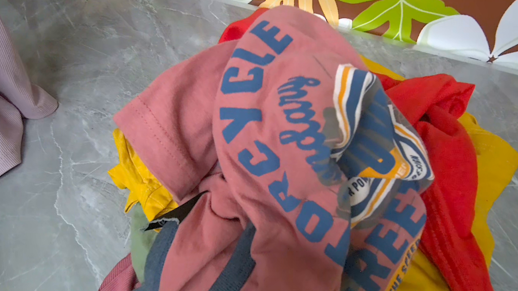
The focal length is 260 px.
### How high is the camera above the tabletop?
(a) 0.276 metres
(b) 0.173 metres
a

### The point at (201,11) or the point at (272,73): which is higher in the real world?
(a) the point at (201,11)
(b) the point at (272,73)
b

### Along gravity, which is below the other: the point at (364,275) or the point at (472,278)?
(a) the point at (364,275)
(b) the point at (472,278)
b

